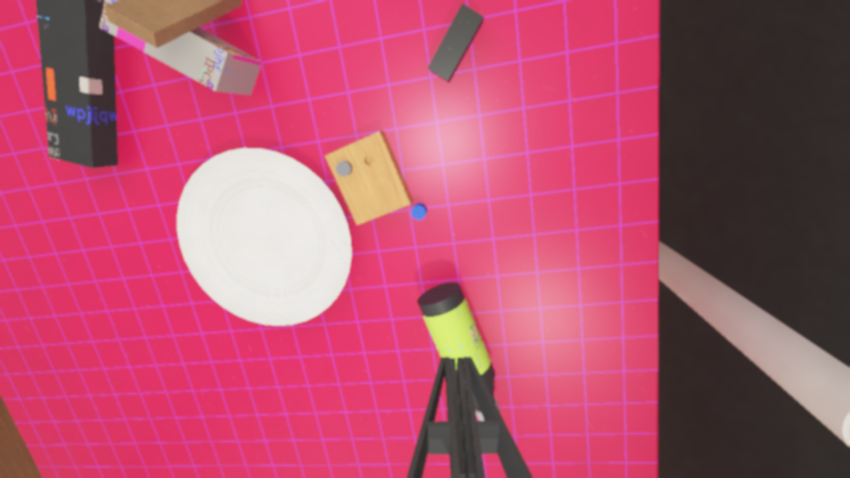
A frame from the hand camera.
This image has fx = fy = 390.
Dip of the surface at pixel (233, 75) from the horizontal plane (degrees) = 90
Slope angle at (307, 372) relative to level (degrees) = 0
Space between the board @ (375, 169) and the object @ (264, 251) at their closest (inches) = 0.3
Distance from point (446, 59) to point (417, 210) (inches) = 6.1
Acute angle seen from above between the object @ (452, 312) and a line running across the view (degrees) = 68
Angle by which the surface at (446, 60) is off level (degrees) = 0
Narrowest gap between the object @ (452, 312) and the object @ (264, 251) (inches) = 3.4
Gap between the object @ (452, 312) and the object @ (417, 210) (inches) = 3.3
